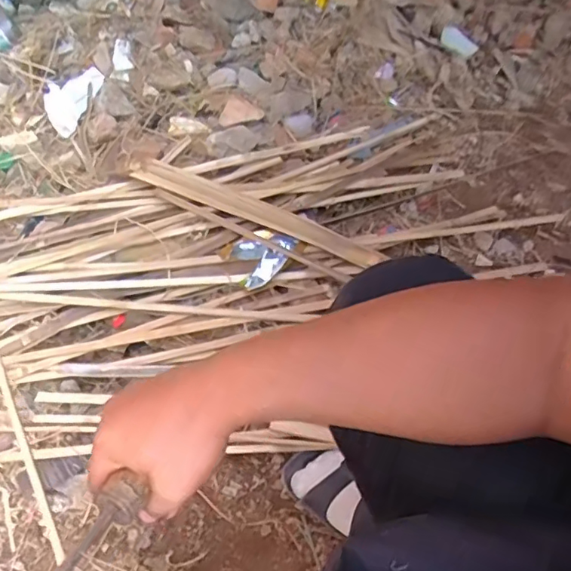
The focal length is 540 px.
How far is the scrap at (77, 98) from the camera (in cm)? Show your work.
Edges: (95, 67), (57, 133)
Actual size ≈ 16.2 cm
Apparent size = √((95 - 57)² + (133 - 67)²) = 76 px
Distance from the camera = focal length × actual size / apparent size = 540 × 16.2 / 76 = 115.1 cm
